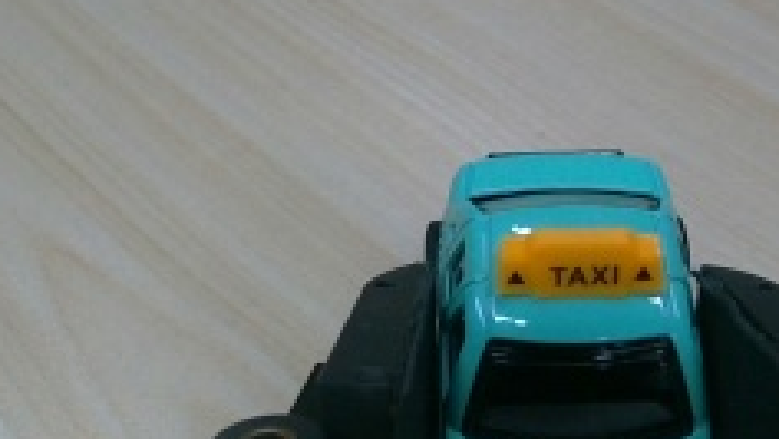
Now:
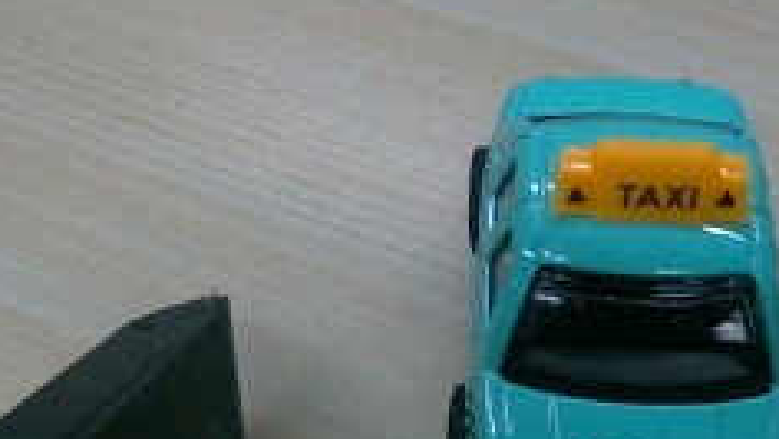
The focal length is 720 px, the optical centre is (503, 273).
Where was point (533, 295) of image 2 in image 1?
moved
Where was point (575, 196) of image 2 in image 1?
moved
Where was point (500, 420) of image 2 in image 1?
moved
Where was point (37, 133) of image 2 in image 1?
hidden
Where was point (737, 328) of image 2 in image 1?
moved
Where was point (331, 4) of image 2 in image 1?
out of view
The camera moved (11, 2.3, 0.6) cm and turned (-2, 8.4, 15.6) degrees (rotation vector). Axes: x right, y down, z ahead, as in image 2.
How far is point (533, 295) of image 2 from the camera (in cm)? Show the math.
Same point in image 1: it moved, so can't triangulate
Estimated depth ≈ 7.5 cm
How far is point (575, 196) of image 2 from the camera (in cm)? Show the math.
Same point in image 1: it moved, so can't triangulate
Estimated depth ≈ 7.5 cm
